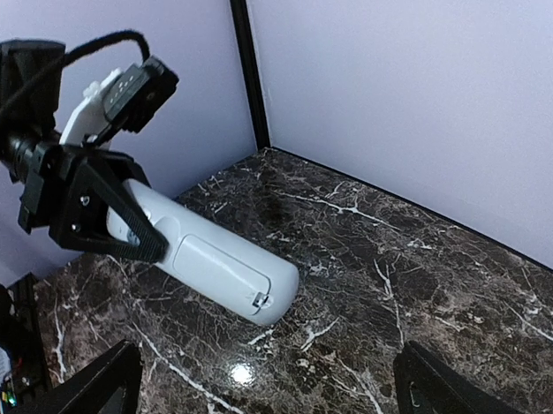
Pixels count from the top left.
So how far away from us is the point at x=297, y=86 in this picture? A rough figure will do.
0.68 m
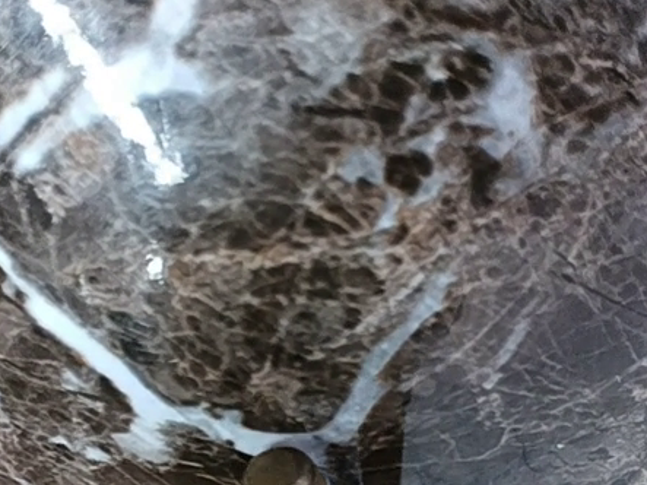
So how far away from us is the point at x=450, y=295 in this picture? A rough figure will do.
0.07 m
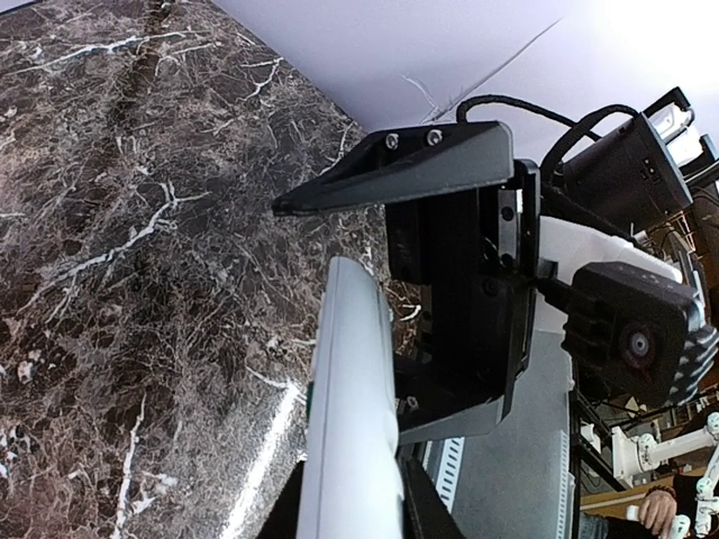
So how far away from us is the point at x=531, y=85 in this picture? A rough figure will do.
0.59 m
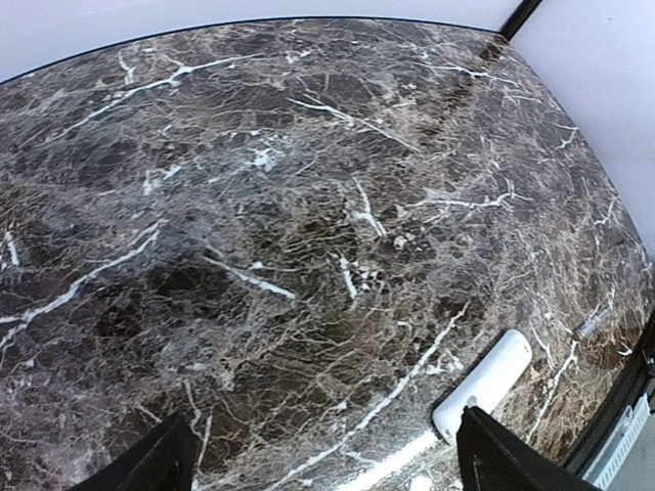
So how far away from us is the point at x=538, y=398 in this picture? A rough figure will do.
0.32 m
